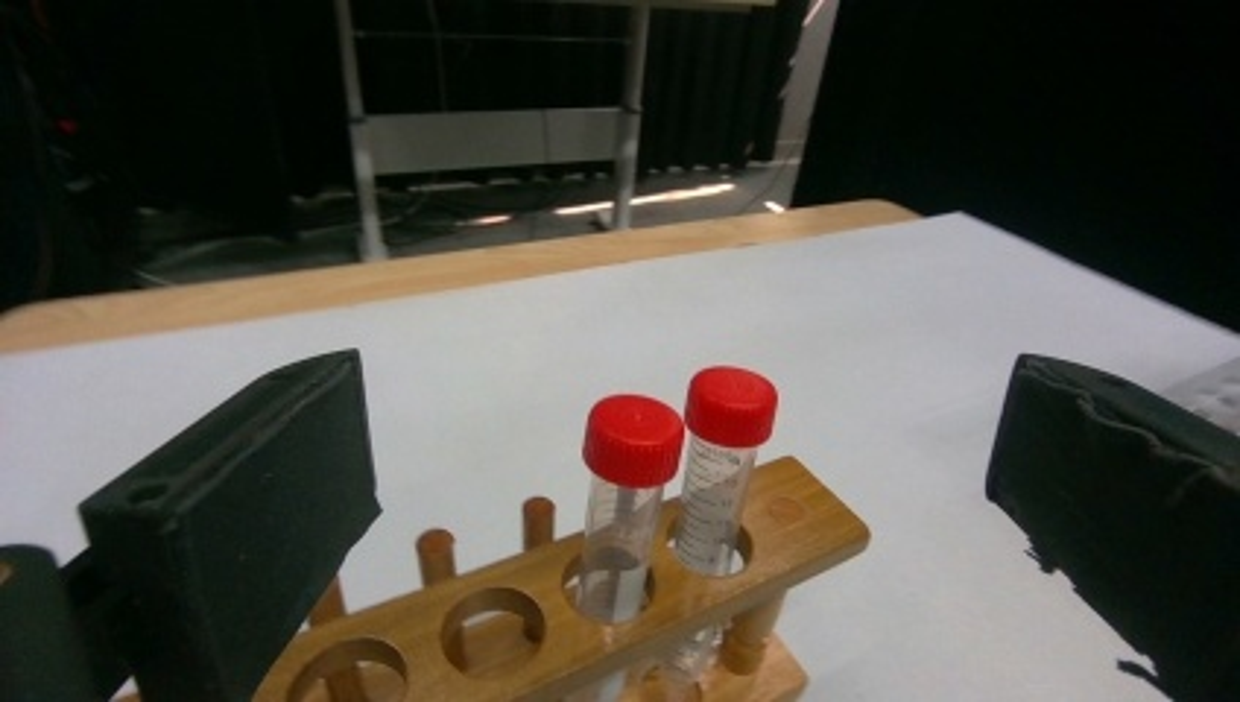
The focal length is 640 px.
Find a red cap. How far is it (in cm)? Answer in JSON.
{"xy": [636, 428], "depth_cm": 13.1}
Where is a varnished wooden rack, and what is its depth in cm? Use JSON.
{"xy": [484, 636], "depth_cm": 20.6}
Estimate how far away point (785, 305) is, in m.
0.46
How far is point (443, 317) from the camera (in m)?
0.40
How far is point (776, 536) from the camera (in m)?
0.17
